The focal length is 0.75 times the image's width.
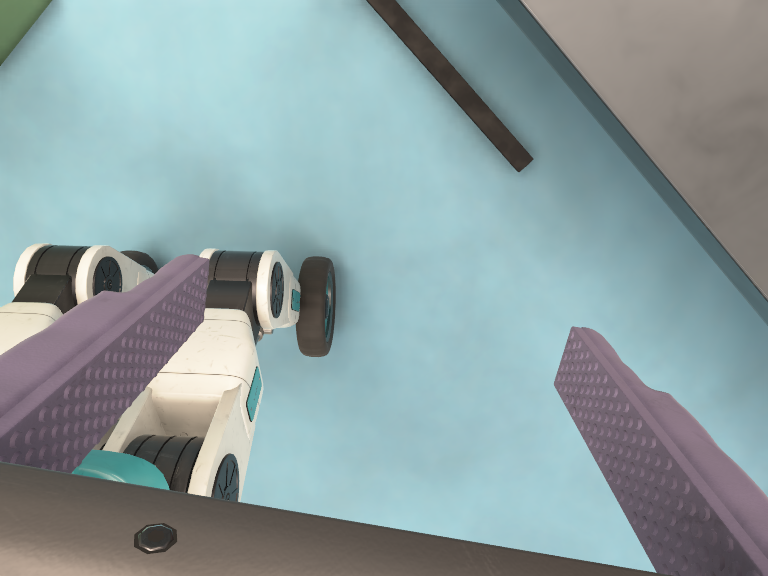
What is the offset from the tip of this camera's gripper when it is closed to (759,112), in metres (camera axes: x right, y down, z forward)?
(0.228, -0.120, 0.146)

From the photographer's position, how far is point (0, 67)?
1209 millimetres

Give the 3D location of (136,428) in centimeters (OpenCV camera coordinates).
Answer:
(-26.8, 15.2, 62.9)

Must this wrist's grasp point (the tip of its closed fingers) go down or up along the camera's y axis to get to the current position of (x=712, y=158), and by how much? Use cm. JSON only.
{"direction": "up", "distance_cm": 9.3}

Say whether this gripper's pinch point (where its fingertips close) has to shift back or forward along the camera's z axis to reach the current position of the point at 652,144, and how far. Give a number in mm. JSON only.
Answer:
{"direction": "forward", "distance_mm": 154}

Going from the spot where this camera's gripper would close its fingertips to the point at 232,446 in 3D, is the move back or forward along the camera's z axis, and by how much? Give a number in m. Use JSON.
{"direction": "forward", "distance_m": 0.439}

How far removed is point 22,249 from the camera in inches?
51.69

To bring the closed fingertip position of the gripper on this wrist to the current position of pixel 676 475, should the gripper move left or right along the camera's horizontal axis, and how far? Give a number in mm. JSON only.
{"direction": "right", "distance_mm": 64}

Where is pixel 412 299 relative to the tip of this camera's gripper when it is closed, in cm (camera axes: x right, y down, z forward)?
(6.3, 1.3, 110.3)

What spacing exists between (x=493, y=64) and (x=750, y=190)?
895 millimetres

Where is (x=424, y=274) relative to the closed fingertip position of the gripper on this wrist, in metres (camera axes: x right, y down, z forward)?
(0.089, -0.043, 1.087)

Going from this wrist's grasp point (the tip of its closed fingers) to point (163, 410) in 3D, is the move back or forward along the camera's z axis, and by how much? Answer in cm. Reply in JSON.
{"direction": "forward", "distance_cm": 47.0}

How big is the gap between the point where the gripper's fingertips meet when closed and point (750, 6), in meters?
0.306

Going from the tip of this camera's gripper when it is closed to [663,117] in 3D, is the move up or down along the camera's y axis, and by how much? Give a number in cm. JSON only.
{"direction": "up", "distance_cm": 11.7}

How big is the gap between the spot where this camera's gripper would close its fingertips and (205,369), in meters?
0.520

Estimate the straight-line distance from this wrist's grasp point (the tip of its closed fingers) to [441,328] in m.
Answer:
1.130

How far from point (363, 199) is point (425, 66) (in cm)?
29.7

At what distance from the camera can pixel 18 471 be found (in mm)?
73

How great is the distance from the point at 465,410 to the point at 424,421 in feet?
0.333

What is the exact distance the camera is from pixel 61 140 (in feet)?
4.083
